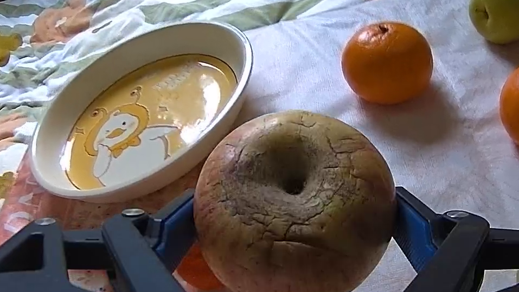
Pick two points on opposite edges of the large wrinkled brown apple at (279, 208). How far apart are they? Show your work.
Real span ≈ 6.1 cm
Edges: (193, 208), (395, 208)
Span in pixels = 395 − 193 = 202 px
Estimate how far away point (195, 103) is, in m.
0.311
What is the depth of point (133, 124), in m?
0.313
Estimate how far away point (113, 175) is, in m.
0.272
